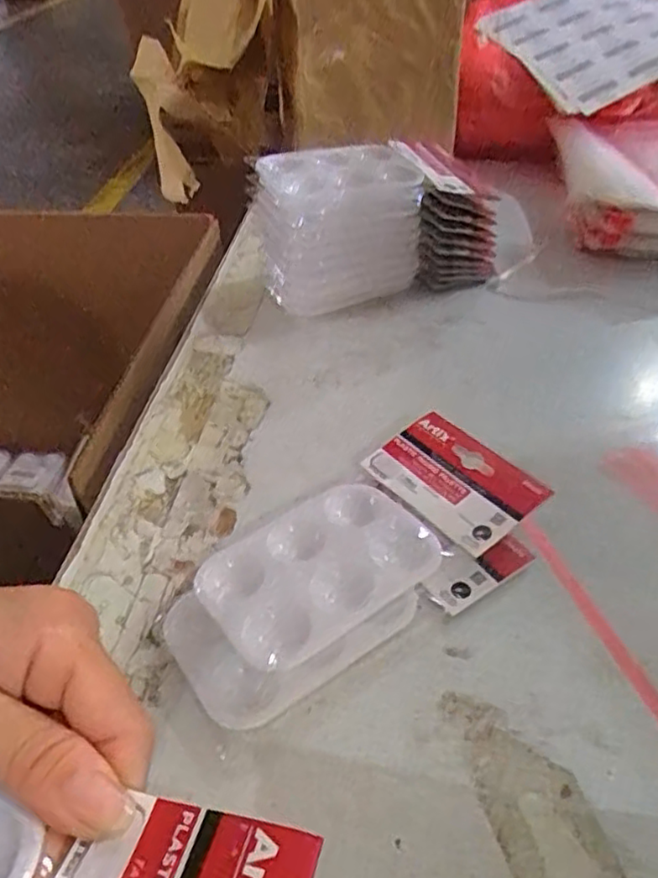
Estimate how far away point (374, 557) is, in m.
0.36
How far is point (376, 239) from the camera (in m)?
0.52
